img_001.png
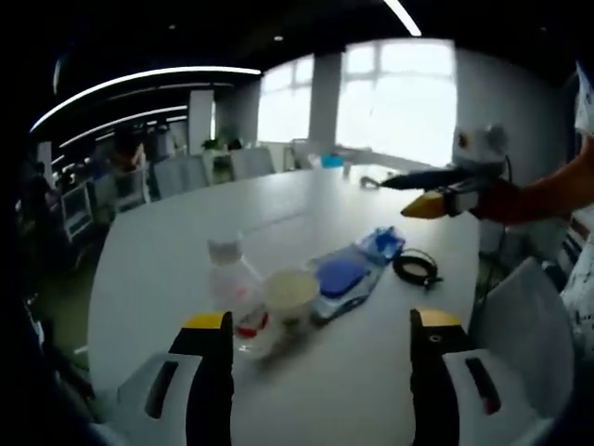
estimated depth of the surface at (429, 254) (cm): 47.0
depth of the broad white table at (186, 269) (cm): 36.0
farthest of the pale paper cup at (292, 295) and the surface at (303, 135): surface at (303, 135)
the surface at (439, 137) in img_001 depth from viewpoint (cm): 184.1
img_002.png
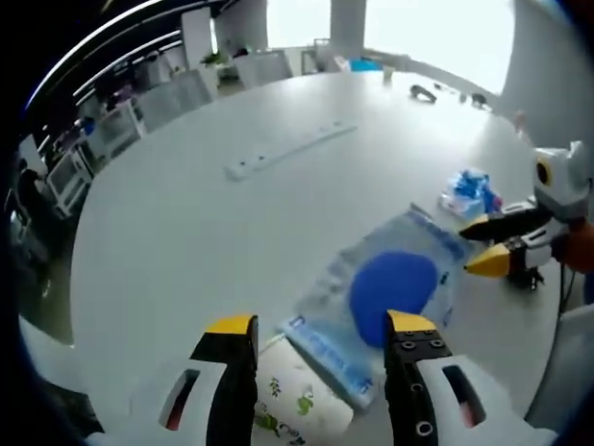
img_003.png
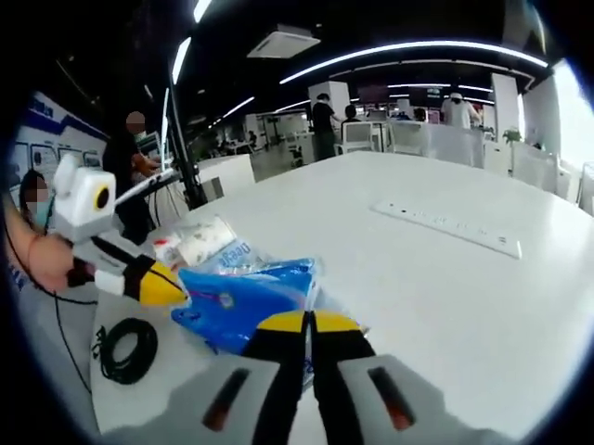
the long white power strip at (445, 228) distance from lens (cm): 25.7
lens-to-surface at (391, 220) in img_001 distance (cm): 66.3
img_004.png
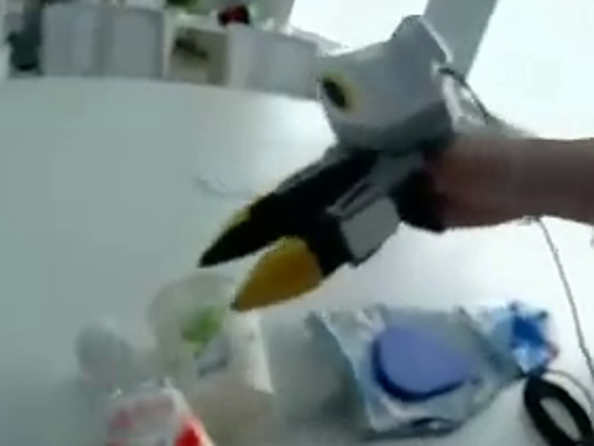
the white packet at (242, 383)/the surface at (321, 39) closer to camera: white packet at (242, 383)
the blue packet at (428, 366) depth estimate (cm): 35.9
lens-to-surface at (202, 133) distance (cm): 72.3
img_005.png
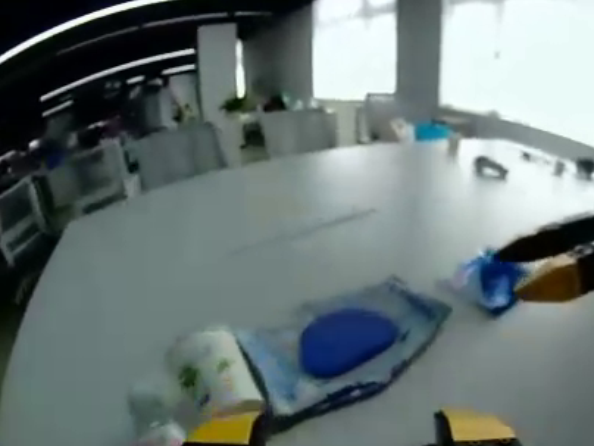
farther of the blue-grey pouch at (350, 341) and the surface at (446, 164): surface at (446, 164)
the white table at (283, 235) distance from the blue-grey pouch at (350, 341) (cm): 28.6
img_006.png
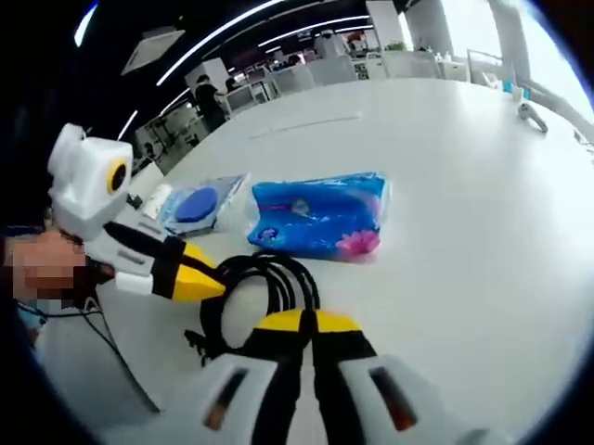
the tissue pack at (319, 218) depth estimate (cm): 18.6
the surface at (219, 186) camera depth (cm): 31.4
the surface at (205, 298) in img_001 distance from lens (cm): 30.3
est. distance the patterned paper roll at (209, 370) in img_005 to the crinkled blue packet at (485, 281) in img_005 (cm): 34.5
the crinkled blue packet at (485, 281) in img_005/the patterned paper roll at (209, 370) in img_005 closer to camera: patterned paper roll
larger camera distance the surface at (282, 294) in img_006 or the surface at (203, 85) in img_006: surface at (203, 85) in img_006
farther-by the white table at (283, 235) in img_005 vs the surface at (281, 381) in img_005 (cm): 30.0
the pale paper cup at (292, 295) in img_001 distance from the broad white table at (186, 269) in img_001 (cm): 28.8
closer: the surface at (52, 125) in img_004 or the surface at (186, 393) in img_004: surface at (186, 393) in img_004
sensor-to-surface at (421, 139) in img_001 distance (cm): 201.1
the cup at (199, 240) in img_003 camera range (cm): 24.3
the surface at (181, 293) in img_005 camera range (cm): 41.9
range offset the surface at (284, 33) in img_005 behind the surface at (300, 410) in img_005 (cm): 437.4
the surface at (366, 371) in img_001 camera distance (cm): 20.8
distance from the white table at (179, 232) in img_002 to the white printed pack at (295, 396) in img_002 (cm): 24.9
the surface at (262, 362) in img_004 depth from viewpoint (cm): 24.7
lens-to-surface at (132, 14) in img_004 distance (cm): 136.5
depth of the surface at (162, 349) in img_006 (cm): 14.4
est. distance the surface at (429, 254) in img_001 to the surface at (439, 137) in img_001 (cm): 215.8
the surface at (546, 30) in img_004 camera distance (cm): 232.6
